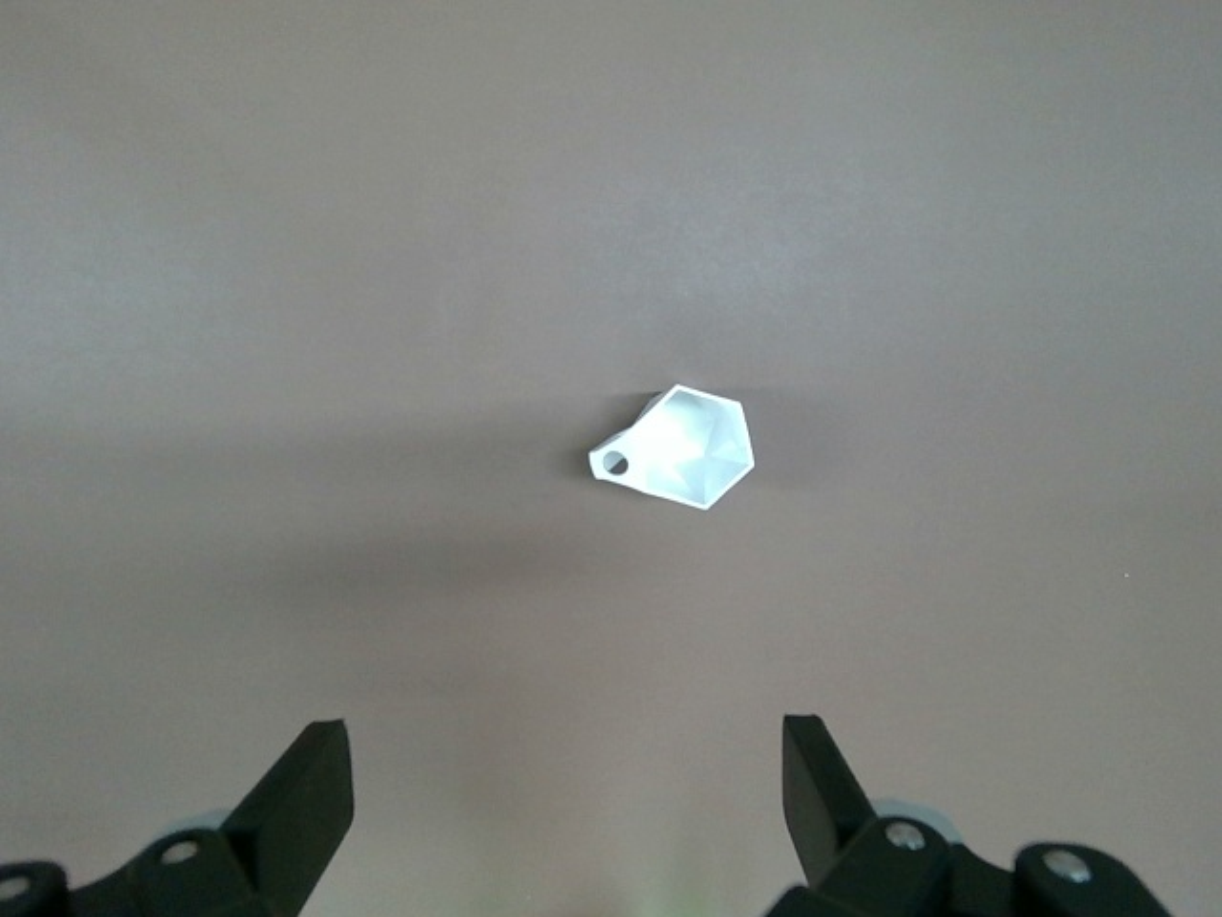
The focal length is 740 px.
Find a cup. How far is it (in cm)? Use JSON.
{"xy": [686, 444], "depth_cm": 56.7}
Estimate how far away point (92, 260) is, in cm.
57.4
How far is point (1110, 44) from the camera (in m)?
0.541
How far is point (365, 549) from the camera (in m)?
0.614
